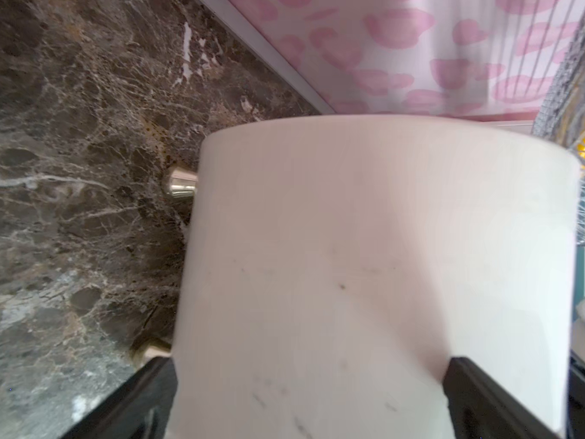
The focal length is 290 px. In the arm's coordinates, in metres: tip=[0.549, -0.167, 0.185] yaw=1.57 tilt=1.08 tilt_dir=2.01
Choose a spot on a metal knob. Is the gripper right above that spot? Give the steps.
Metal knob: pixel (179, 179)
Going straight down, the gripper lands at: (79, 284)
Error right in the picture ≈ 0.068 m
Error up in the picture ≈ 0.061 m
Picture right, in the arm's axes = (cos(yaw), sin(yaw)) = (cos(1.57), sin(1.57)) = (0.001, 1.000)
Picture up, in the arm's axes = (-sin(yaw), cos(yaw)) = (-1.000, 0.001)
Move = error right × picture right + error up × picture up = 0.068 × (0.001, 1.000) + 0.061 × (-1.000, 0.001) = (-0.061, 0.068) m
Goal = tip + move = (0.549, -0.167) + (-0.061, 0.068) = (0.488, -0.099) m
Length of the move = √((-0.061)² + 0.068²) = 0.091 m
Lined up (within 0.02 m)? 0.091 ≥ 0.02, so no
